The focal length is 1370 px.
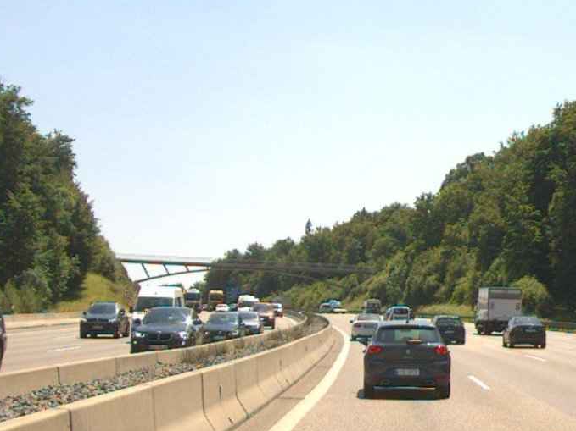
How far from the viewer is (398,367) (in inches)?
965

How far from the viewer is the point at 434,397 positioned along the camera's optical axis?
26.5 meters

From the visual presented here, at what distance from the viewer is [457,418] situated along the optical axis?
2086 cm

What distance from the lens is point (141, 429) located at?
41.0 feet

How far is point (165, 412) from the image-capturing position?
1389cm

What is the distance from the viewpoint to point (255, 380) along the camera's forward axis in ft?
75.6

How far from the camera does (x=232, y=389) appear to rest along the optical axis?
19.6m

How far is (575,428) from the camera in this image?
1928cm

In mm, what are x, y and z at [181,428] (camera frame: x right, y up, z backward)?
(-1121, -2172, -14685)

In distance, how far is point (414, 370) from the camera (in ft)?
80.1
